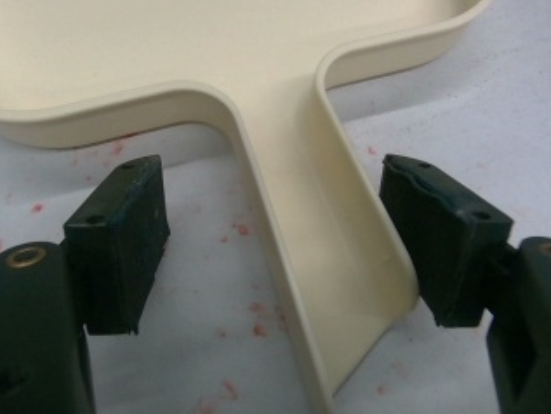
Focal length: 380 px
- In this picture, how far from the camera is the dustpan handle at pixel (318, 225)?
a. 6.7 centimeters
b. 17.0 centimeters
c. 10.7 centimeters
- c
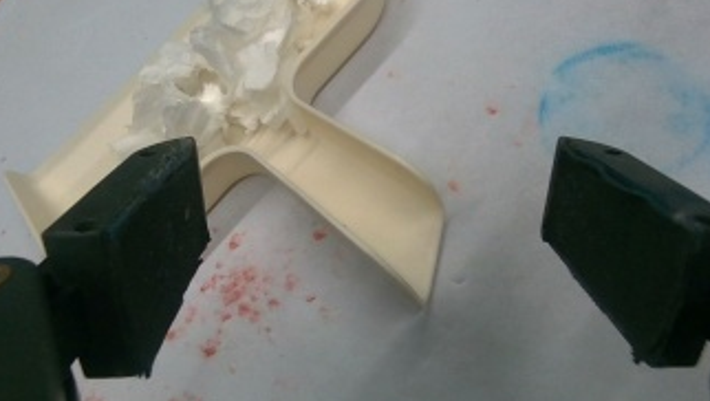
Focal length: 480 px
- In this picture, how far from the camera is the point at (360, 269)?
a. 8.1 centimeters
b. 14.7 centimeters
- b
